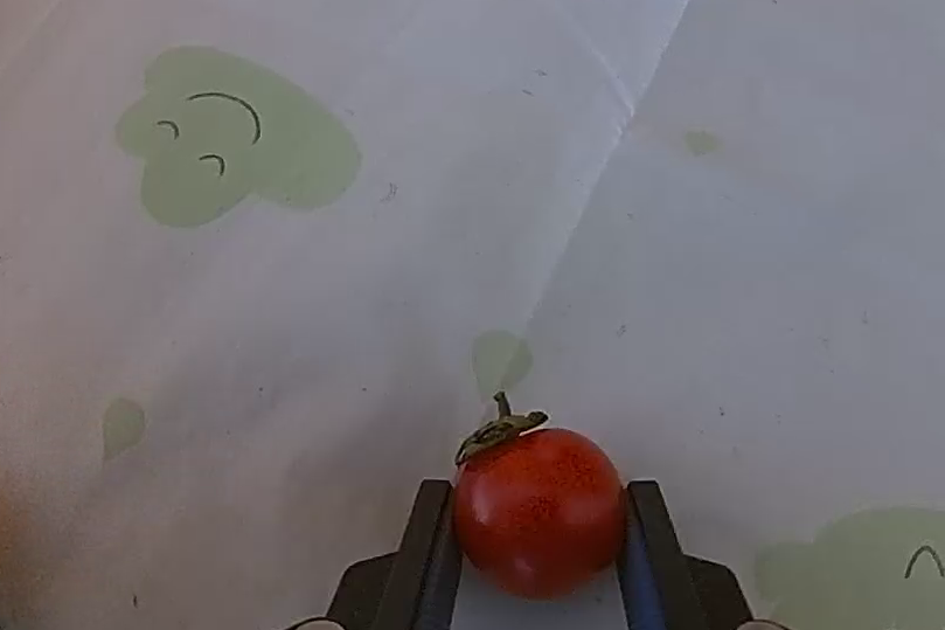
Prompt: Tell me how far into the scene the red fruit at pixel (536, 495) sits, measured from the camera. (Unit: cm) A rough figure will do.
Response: approx. 10 cm

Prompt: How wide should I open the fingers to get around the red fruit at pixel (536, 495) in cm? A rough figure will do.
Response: approx. 3 cm

